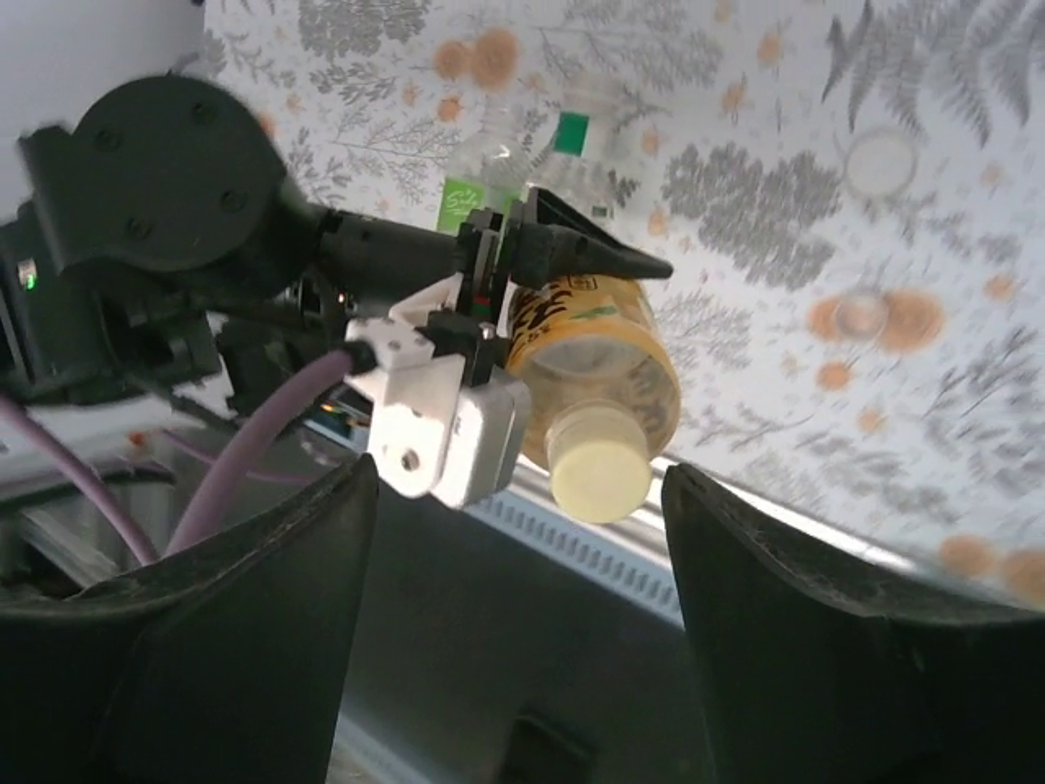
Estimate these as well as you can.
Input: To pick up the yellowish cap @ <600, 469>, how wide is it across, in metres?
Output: 0.028
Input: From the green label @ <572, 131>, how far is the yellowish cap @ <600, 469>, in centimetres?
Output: 33.1
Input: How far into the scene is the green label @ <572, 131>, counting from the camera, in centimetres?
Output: 44.4
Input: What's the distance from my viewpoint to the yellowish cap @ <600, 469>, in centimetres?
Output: 18.1
